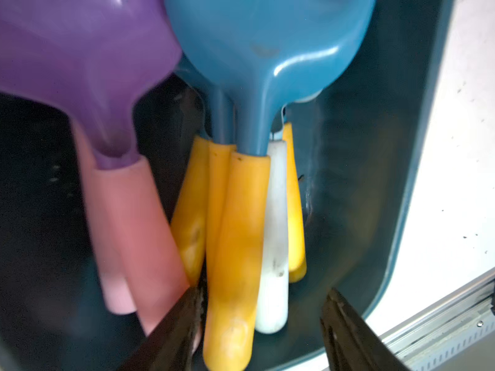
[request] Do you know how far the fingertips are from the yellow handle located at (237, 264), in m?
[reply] about 0.025 meters
